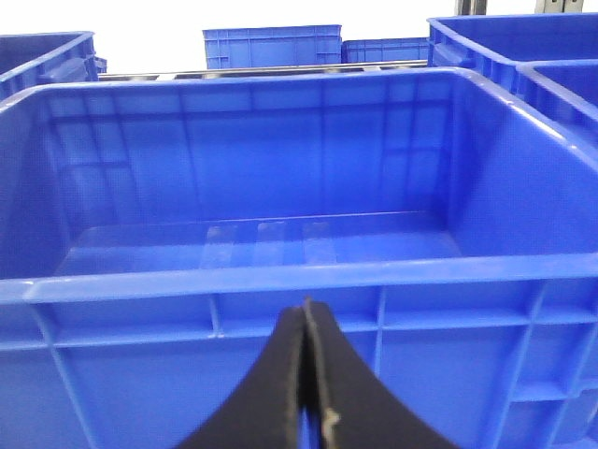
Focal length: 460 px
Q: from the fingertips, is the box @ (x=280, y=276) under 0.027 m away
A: No.
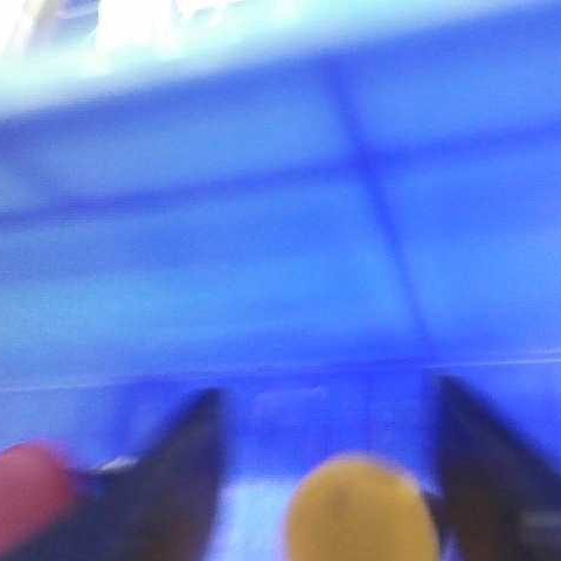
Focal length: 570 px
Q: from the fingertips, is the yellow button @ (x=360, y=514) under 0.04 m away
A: Yes.
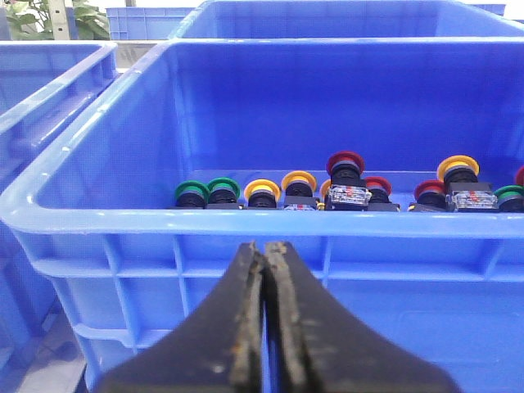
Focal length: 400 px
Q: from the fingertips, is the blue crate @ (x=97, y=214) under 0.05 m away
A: No.
